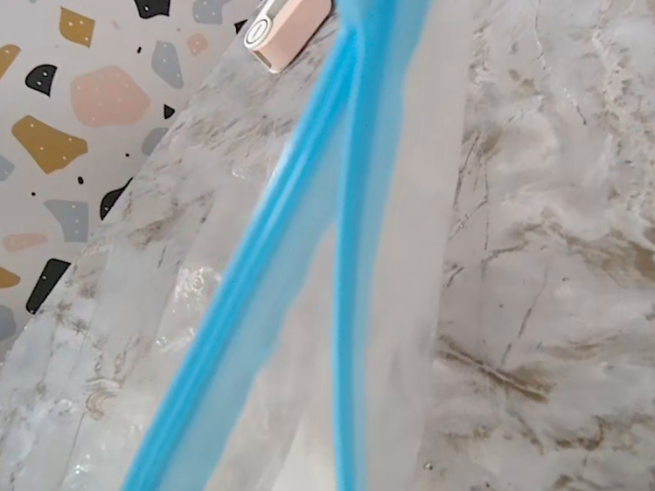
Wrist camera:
[request] Which of these two is further from the camera: point 540,176, point 252,77?
[reply] Point 252,77 is the more distant one.
[request] Is point 204,200 in excess of 1 meter from the lens?
[reply] no
[request] Which is further into the scene, point 612,361 or point 480,209?
[reply] Point 480,209, it's more distant.
[request] Point 612,361 from point 576,38, distance? Roughly is fine.
[reply] I'd say 0.16 meters.
